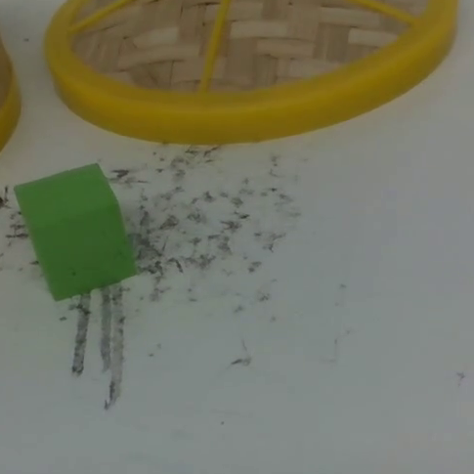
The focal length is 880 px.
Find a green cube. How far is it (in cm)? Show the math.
Position in the image: (69, 206)
Edges: (58, 173), (95, 288)
Size in pixels = √((95 − 58)² + (288 − 173)²) = 121 px
Actual size ≈ 4.7 cm
Distance = focal length × actual size ÷ size in pixels = 880 × 4.7 ÷ 121 = 34.2 cm
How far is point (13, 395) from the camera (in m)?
0.317
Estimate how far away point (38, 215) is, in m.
0.336
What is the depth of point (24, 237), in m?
0.388
